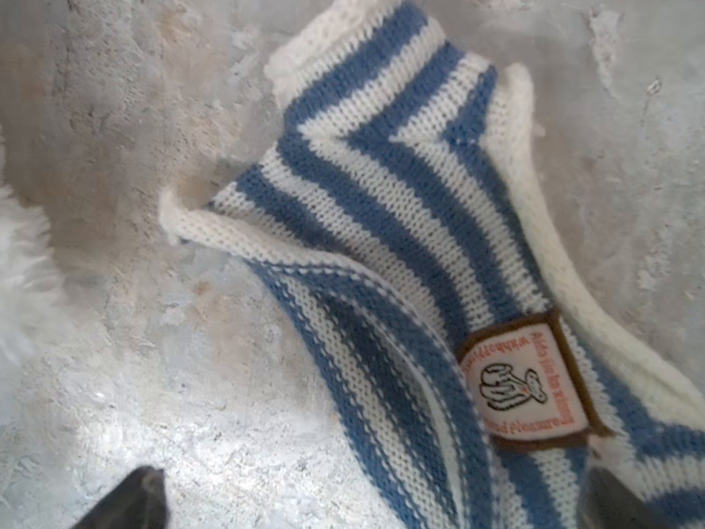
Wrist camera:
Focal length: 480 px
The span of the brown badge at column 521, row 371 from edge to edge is 2.8 cm.
